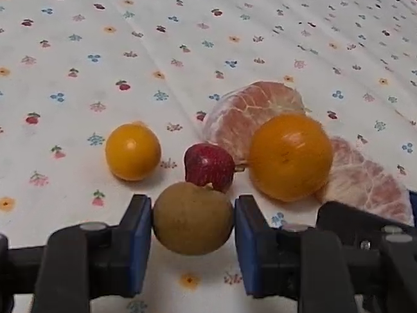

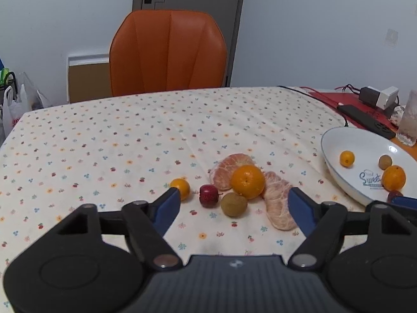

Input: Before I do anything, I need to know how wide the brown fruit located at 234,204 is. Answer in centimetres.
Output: About 2.8 cm across.
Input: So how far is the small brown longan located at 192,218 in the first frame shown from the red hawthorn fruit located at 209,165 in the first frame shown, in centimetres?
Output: Estimated: 5.2 cm.
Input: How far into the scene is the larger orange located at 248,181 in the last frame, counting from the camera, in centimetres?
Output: 25.5 cm from the camera.
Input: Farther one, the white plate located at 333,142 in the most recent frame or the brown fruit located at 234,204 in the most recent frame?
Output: That's the white plate.
